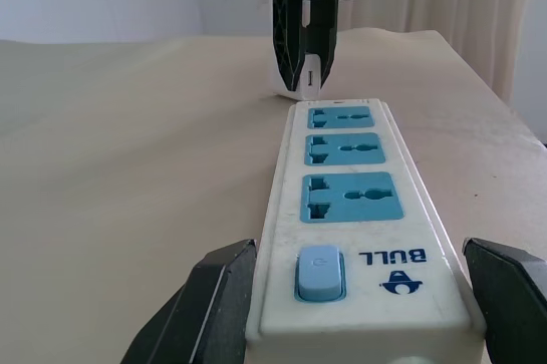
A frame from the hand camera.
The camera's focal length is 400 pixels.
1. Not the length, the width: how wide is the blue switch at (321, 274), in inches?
0.5 in
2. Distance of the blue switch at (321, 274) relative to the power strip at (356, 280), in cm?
1.0 cm
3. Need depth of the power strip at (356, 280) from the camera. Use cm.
10.1 cm
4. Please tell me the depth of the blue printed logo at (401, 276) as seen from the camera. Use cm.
10.2 cm
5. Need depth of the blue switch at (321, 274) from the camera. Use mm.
98 mm
